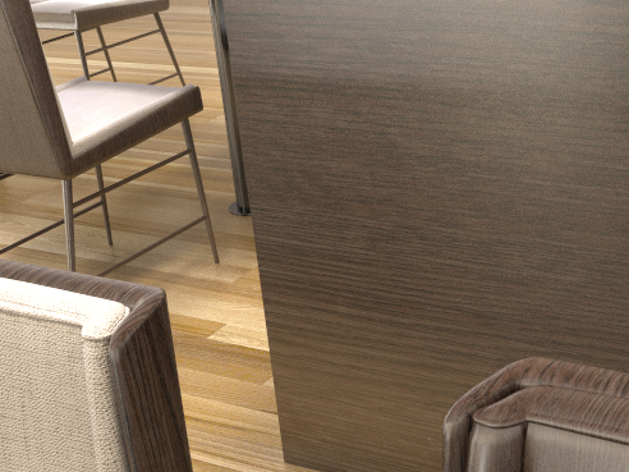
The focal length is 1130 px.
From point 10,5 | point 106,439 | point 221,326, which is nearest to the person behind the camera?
point 106,439

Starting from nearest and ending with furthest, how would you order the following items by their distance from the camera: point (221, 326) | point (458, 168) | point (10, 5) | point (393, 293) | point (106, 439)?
point (106, 439), point (458, 168), point (393, 293), point (10, 5), point (221, 326)

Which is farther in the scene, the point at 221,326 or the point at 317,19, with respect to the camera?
the point at 221,326

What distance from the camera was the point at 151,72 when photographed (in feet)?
17.4

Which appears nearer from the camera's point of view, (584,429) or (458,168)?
(584,429)

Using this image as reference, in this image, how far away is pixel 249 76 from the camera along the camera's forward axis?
1844 mm

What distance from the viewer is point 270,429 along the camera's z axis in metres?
2.25

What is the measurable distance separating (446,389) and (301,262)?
33 cm

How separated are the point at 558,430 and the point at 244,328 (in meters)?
2.22

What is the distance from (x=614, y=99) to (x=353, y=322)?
62 centimetres

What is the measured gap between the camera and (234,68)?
73.0 inches

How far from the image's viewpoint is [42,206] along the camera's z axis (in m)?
3.67

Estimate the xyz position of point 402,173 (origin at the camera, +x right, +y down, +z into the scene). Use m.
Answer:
(0.14, -0.10, 1.75)

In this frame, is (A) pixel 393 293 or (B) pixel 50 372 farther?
(A) pixel 393 293

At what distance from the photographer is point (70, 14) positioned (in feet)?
13.5

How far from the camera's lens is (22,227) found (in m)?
3.51

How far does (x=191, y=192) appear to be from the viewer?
366cm

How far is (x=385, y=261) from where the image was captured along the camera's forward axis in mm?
1830

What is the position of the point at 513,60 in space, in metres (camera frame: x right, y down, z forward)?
(0.28, -0.25, 1.58)

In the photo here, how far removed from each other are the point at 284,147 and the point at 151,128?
3.25 feet

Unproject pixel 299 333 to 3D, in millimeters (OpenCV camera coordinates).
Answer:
(-25, 171, 1990)

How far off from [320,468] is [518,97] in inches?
33.2

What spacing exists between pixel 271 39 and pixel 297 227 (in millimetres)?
315
